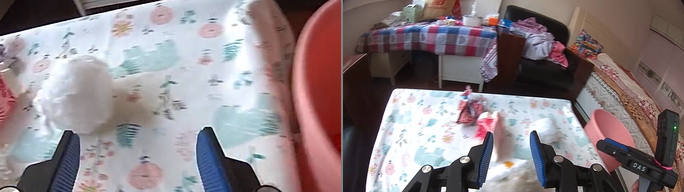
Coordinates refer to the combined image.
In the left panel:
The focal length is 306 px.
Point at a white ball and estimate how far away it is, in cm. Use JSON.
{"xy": [76, 98], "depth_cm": 22.4}
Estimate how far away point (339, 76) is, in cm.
22.6
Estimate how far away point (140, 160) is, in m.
0.21
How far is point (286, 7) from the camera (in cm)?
90.8
